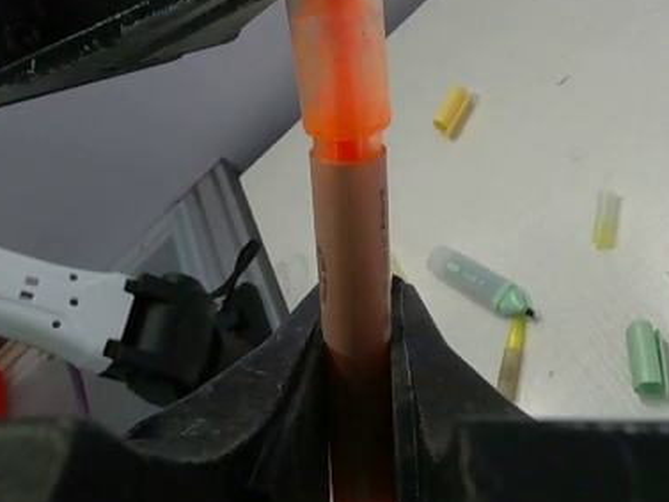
From this vantage point, how far off is the spot at pixel (164, 359)?
A: 27.4 cm
B: 50.7 cm
B
How far from the camera would you say the spot at pixel (643, 20) is?
A: 203.3 cm
B: 52.0 cm
C: 102.8 cm
D: 26.3 cm
B
How much farther than the spot at pixel (485, 309) is the spot at pixel (302, 158) from the camera?
A: 4.1 cm
B: 22.1 cm
C: 12.7 cm
D: 7.2 cm
B
I want to know how far the spot at pixel (243, 284) is from the camera.
A: 67.9 cm
B: 138.2 cm
A
Is it the spot at pixel (320, 144) or the spot at pixel (437, 290) that's farther from the camera?
A: the spot at pixel (437, 290)
B: the spot at pixel (320, 144)
A
